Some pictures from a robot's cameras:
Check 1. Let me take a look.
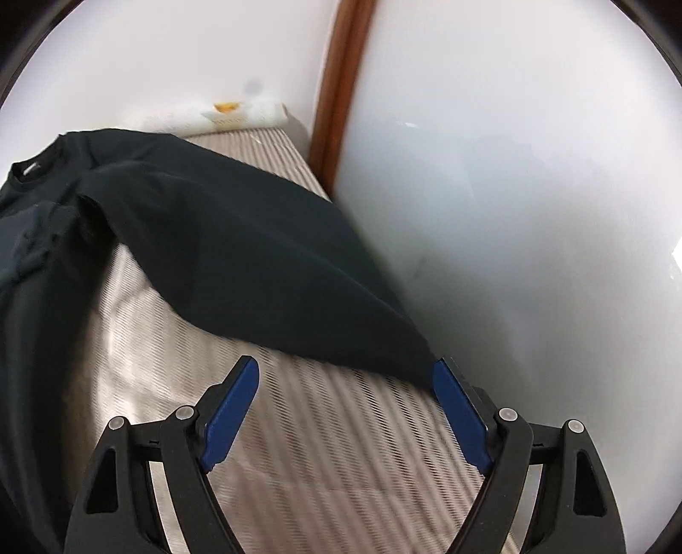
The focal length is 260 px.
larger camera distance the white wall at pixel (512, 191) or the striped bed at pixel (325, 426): the white wall
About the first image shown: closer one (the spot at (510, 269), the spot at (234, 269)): the spot at (234, 269)
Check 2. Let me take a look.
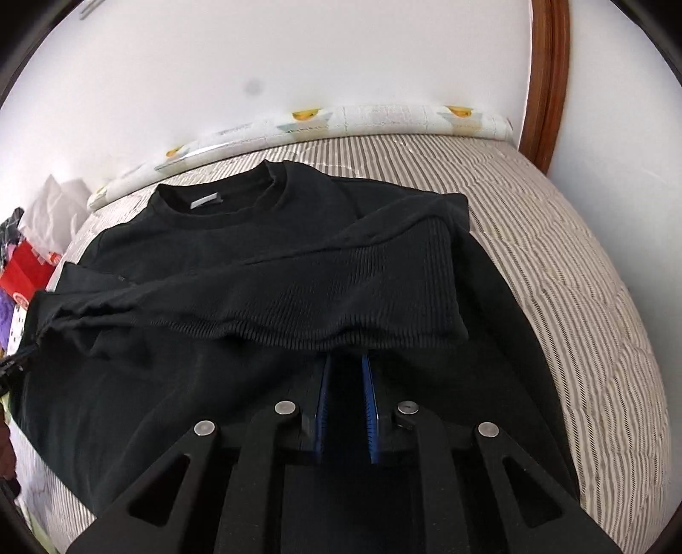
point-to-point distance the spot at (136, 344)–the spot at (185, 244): 110 millimetres
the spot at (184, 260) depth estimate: 210 millimetres
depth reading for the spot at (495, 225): 220 millimetres
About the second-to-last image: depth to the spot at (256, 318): 157 millimetres
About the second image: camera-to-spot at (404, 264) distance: 138 millimetres
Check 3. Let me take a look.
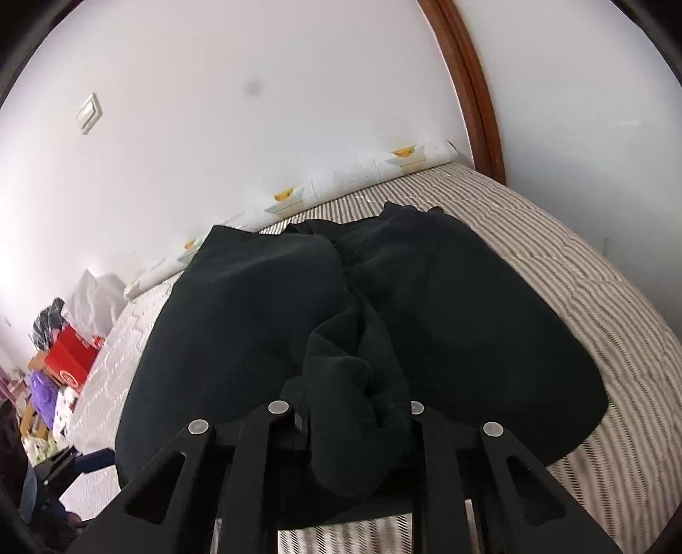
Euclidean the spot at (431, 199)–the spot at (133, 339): 605 millimetres
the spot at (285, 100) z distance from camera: 401 millimetres
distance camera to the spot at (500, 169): 459 millimetres
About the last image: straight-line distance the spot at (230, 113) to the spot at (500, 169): 579 millimetres
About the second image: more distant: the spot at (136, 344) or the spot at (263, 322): the spot at (136, 344)
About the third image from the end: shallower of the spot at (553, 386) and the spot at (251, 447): the spot at (251, 447)
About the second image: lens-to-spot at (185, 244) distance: 223 millimetres
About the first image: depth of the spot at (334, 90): 377 millimetres
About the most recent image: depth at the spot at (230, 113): 399 millimetres
